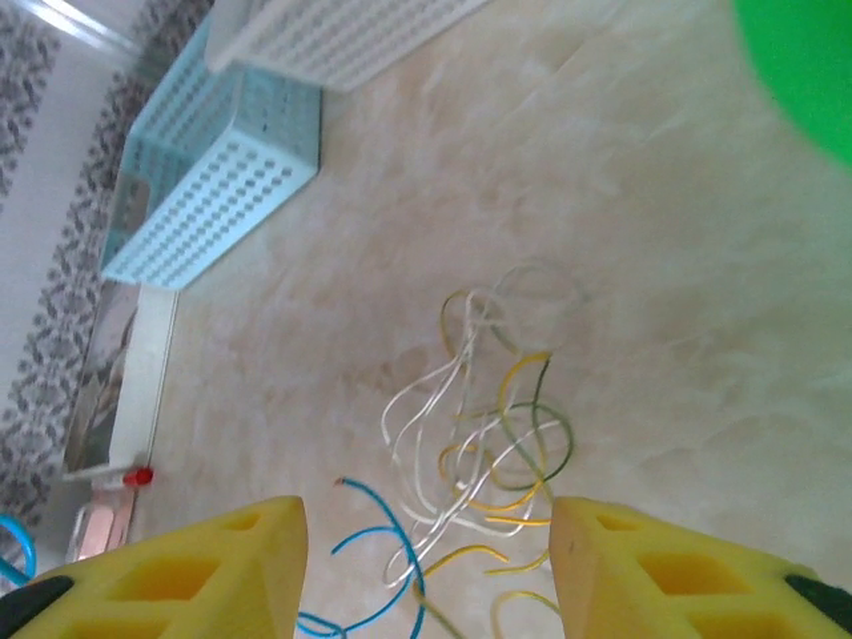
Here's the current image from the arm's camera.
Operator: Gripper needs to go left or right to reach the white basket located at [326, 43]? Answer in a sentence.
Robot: I'm going with left.
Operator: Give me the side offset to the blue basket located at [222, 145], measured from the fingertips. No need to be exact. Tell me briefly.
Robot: 15 cm left, roughly.
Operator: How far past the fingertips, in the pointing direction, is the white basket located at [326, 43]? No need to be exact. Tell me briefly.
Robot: 33 cm or so.
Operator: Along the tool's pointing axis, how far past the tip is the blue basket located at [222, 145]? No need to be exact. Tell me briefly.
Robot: Close to 34 cm.
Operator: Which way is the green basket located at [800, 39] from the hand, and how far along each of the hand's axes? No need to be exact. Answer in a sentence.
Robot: Travel 14 cm right, 8 cm up and 15 cm forward.
